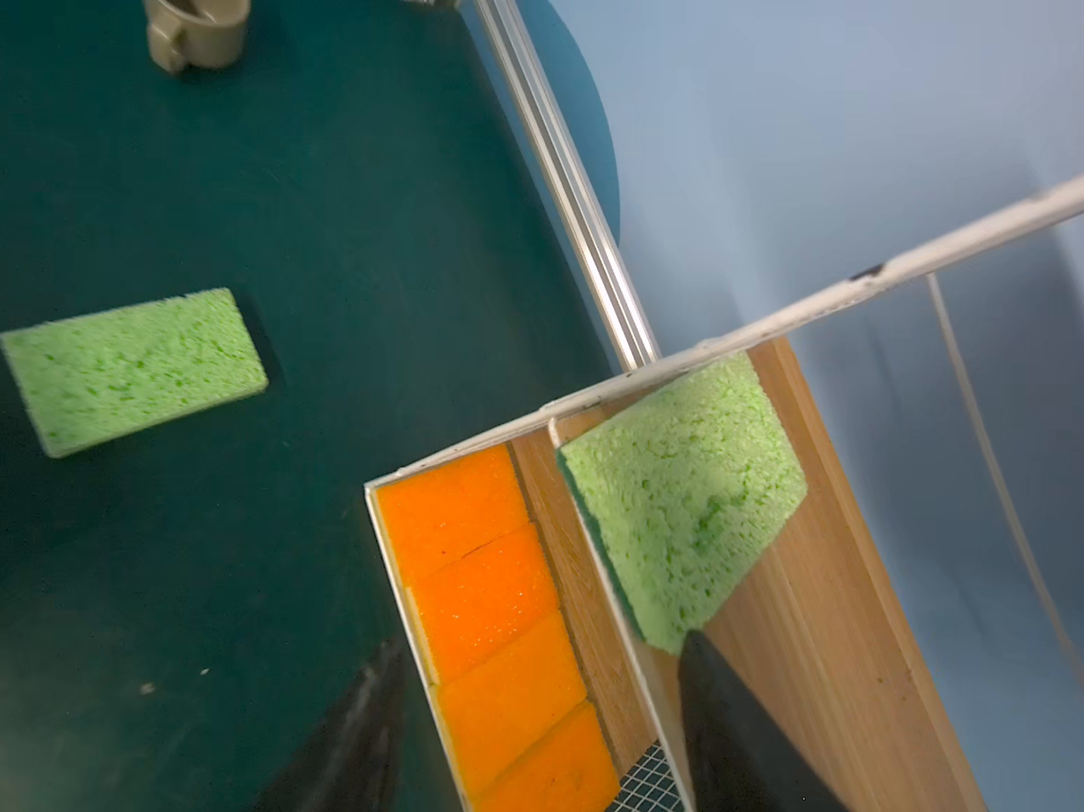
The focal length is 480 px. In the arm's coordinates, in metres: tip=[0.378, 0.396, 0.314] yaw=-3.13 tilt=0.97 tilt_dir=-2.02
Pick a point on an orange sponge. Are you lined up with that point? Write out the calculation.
Orange sponge: pixel (502, 704)
Spot straight below the gripper: (290, 609)
Gap right in the image ≈ 0.147 m
Gap up in the image ≈ -0.063 m
Image right, in the arm's axes = (cos(yaw), sin(yaw)) = (cos(-3.13), sin(-3.13)) = (-1.000, -0.012)
Image up, in the arm's axes = (-sin(yaw), cos(yaw)) = (0.012, -1.000)
Move = gap right · image right + gap up · image up = 0.147 · (-1.000, -0.012) + (-0.063) · (0.012, -1.000) = (-0.148, 0.061) m
Goal = tip + move = (0.378, 0.396) + (-0.148, 0.061) = (0.230, 0.457) m
Distance to move = √((-0.148)² + 0.061²) = 0.160 m
Lined up (within 0.02 m)? 0.160 ≥ 0.02, so no
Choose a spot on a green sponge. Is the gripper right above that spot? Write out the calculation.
Green sponge: pixel (112, 372)
Spot straight below the gripper: (290, 609)
Gap right in the image ≈ -0.124 m
Gap up in the image ≈ 0.127 m
Image right, in the arm's axes = (cos(yaw), sin(yaw)) = (cos(-3.13), sin(-3.13)) = (-1.000, -0.012)
Image up, in the arm's axes = (-sin(yaw), cos(yaw)) = (0.012, -1.000)
Move = gap right · image right + gap up · image up = -0.124 · (-1.000, -0.012) + 0.127 · (0.012, -1.000) = (0.126, -0.126) m
Goal = tip + move = (0.378, 0.396) + (0.126, -0.126) = (0.504, 0.270) m
Distance to move = √(0.126² + (-0.126)²) = 0.178 m
Lined up (within 0.02 m)? 0.178 ≥ 0.02, so no
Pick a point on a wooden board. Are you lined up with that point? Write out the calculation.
Wooden board: pixel (808, 630)
Spot straight below the gripper: (290, 609)
Gap right in the image ≈ 0.179 m
Gap up in the image ≈ -0.005 m
Image right, in the arm's axes = (cos(yaw), sin(yaw)) = (cos(-3.13), sin(-3.13)) = (-1.000, -0.012)
Image up, in the arm's axes = (-sin(yaw), cos(yaw)) = (0.012, -1.000)
Move = gap right · image right + gap up · image up = 0.179 · (-1.000, -0.012) + (-0.005) · (0.012, -1.000) = (-0.179, 0.003) m
Goal = tip + move = (0.378, 0.396) + (-0.179, 0.003) = (0.199, 0.399) m
Distance to move = √((-0.179)² + 0.003²) = 0.179 m
Lined up (within 0.02 m)? 0.179 ≥ 0.02, so no
